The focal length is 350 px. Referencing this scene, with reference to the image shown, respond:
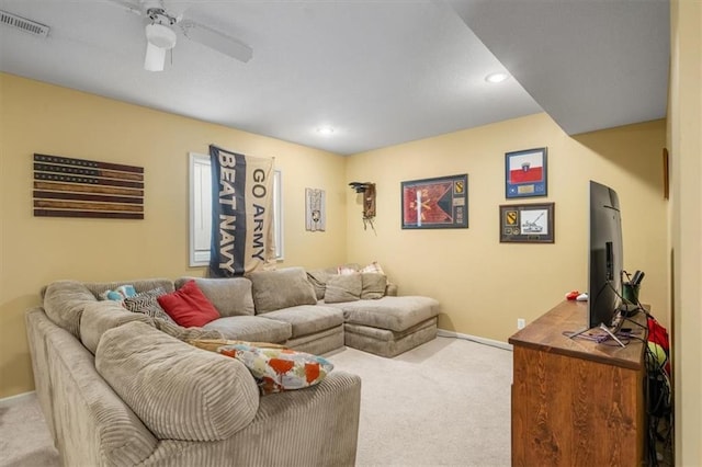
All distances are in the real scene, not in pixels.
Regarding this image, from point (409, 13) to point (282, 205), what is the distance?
3.01 metres

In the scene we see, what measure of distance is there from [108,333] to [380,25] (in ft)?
6.80

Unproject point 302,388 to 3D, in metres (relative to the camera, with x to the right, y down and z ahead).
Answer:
(-0.18, 0.59, 1.32)

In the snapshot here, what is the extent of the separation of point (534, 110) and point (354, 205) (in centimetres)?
267

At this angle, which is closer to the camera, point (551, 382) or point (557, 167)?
point (551, 382)

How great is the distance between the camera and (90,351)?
5.09 ft

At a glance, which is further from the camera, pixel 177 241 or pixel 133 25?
pixel 177 241

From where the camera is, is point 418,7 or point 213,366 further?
point 418,7

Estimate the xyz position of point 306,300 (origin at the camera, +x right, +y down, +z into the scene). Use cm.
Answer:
(-52, 79, 412)

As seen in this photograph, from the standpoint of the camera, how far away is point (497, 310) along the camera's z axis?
3879mm

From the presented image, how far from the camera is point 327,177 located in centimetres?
516

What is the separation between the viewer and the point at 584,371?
4.72 feet

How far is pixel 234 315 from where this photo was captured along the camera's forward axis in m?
3.51

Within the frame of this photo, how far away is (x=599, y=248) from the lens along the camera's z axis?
63.1 inches

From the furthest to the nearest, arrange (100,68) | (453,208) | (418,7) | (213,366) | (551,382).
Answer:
(453,208), (100,68), (418,7), (551,382), (213,366)

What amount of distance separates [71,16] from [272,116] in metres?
1.85

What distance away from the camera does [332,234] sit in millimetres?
5215

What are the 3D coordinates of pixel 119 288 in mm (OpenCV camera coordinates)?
(-1934, 462, 2922)

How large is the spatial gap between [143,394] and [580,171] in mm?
3802

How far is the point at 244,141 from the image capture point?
4.18m

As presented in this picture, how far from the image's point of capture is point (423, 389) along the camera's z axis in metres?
2.83

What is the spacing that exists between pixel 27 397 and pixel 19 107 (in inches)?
88.8

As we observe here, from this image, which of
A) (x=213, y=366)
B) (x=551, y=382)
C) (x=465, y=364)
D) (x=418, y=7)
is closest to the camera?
(x=213, y=366)
